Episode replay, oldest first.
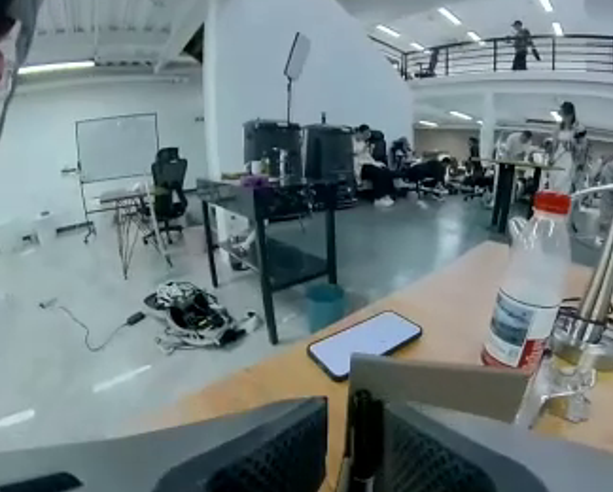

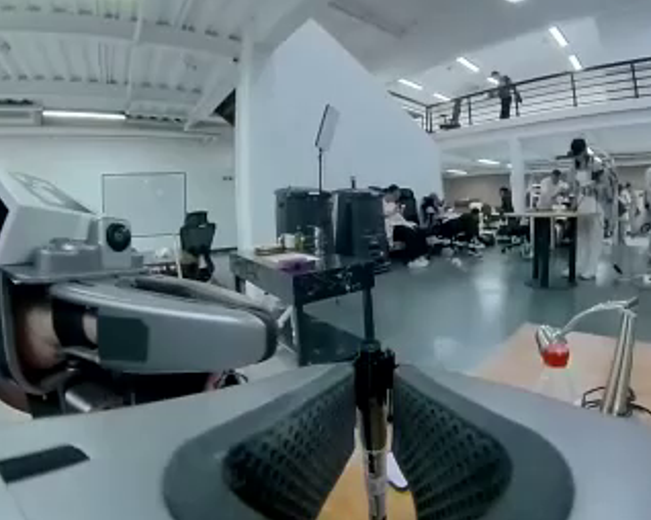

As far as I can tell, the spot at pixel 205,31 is 2.52 m from the camera.
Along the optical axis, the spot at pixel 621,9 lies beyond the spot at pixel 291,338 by 0.77 m.
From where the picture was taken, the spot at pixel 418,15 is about 3.88 m away.
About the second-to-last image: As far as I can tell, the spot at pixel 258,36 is 2.66 m from the camera.
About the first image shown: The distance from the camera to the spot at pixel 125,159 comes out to 4.11 m.
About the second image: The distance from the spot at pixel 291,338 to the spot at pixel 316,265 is 0.54 m.
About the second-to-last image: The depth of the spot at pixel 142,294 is 2.28 m.
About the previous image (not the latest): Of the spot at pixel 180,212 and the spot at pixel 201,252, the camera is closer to the spot at pixel 201,252.
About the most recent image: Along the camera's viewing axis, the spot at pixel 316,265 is 1.65 m out.
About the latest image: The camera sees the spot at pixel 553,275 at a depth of 2.89 m.
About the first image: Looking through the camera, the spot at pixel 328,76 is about 3.40 m away.
